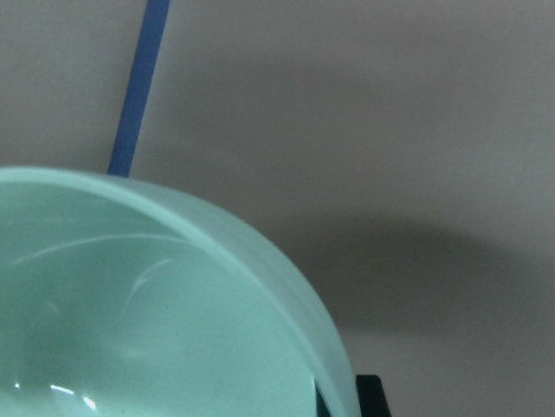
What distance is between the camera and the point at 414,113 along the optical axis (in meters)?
0.20

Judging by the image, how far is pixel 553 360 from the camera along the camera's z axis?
21.5cm

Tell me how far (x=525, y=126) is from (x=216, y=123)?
0.405 feet

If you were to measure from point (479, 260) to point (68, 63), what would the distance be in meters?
0.19

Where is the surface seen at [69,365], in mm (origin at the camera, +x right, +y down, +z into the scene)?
(-76, 58, 194)

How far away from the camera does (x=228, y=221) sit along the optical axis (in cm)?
17.0

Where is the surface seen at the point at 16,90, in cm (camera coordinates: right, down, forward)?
(-10.8, -4.9, 22.3)

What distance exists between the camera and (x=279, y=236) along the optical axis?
22.2 centimetres

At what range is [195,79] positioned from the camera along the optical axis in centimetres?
21.2

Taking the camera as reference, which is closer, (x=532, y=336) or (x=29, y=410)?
(x=29, y=410)

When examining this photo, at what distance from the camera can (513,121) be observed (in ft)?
0.65

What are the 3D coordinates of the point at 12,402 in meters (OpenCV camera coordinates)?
(-0.094, 0.069, 0.188)

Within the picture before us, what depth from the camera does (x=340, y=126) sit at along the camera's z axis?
0.21m

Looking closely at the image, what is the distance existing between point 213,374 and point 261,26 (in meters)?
0.13

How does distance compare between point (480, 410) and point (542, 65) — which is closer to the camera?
point (542, 65)

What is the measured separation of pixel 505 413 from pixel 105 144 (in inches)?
8.18

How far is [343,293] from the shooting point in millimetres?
221

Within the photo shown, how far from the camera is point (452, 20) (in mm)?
193

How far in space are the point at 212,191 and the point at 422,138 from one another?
0.09 meters

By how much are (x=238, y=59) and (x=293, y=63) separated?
0.071ft

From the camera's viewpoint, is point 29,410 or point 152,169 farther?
point 152,169
